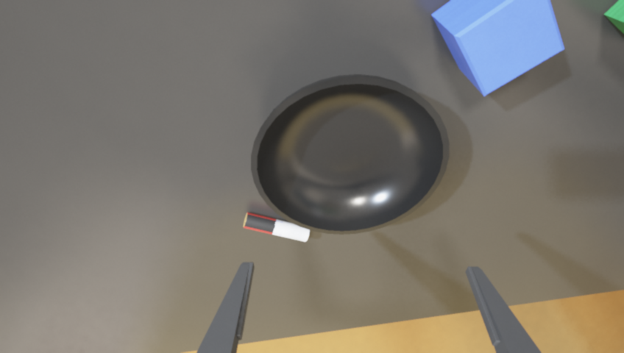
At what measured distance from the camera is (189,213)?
0.227 metres

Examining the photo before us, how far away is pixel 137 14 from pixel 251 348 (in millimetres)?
644

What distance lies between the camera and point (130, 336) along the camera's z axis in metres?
0.337

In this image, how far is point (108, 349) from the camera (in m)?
0.355

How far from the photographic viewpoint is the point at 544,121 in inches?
7.31

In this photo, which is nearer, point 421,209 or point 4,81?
point 4,81

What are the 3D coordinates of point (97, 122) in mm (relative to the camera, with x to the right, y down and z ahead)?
(-115, -29, 181)

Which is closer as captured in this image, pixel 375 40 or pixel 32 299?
pixel 375 40

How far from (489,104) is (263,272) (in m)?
0.200

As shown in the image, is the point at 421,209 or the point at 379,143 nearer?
the point at 379,143

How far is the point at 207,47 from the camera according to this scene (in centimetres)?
15.6

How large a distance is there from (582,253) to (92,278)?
0.390 m

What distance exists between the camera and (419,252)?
259mm

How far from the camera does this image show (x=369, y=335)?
60.9cm

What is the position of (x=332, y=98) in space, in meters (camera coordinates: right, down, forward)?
(0.010, -0.039, 0.168)

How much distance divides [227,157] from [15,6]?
112 mm

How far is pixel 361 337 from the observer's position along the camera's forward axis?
60.9 centimetres

